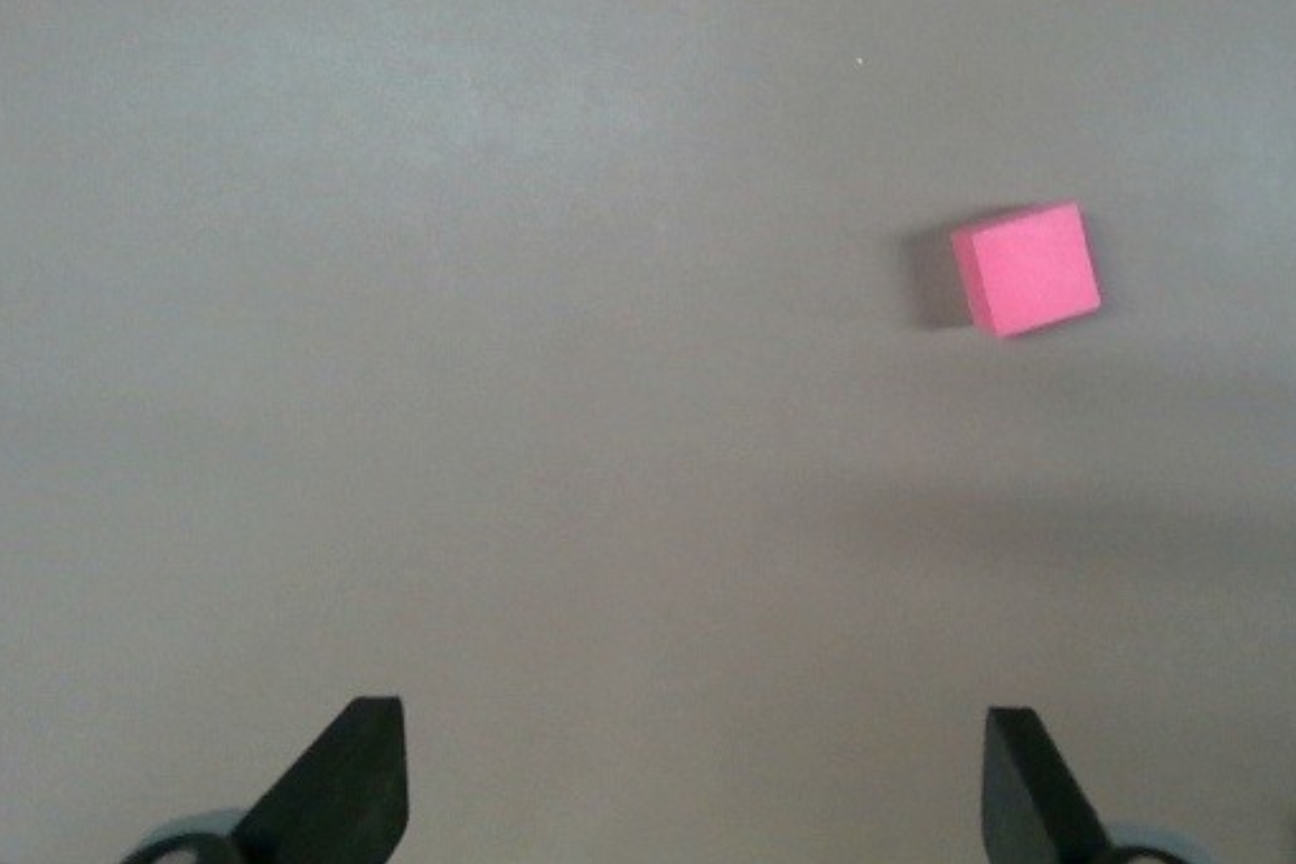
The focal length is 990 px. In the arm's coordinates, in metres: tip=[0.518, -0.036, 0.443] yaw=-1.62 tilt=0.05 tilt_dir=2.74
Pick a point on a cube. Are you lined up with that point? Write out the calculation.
Cube: at (1022, 263)
Where the gripper would land: (755, 390)
Error right in the picture: about 0.147 m
Error up in the picture: about 0.075 m
Picture right, in the arm's axes = (cos(yaw), sin(yaw)) = (cos(-1.62), sin(-1.62)) = (-0.049, -0.999)
Picture up, in the arm's axes = (-sin(yaw), cos(yaw)) = (0.999, -0.049)
Move = error right * picture right + error up * picture up = 0.147 * (-0.049, -0.999) + 0.075 * (0.999, -0.049) = (0.068, -0.151) m
Target = tip + move = (0.518, -0.036) + (0.068, -0.151) = (0.586, -0.187) m
Distance to move = sqrt(0.068^2 + (-0.151)^2) = 0.166 m
Lined up (within 0.02 m)? 0.166 >= 0.02, so no
